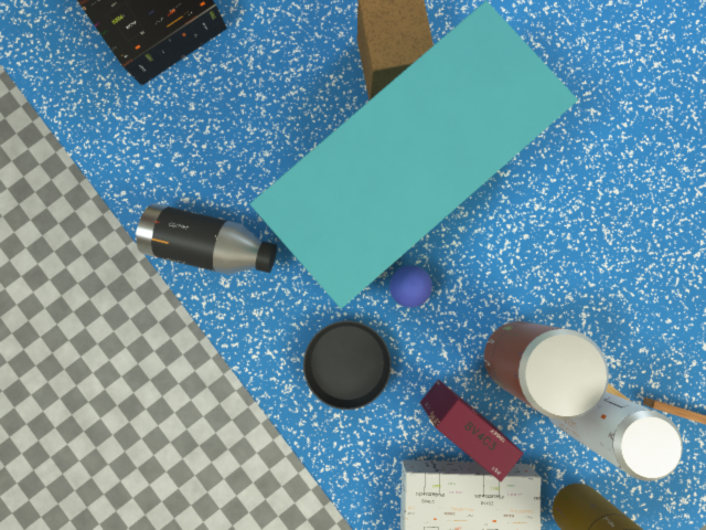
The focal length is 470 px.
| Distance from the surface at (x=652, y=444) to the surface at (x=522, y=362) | 108 mm |
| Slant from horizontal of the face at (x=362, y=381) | 0 degrees |
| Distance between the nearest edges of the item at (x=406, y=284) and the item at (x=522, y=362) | 78 mm |
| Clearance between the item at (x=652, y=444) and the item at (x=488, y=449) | 57 mm |
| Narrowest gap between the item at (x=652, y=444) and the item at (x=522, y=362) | 8 mm |
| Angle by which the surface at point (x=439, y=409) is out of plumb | 0 degrees |
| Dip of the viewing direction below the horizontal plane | 87 degrees |
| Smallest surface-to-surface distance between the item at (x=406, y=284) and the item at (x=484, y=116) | 9 mm |
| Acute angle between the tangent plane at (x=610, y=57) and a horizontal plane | 0 degrees |
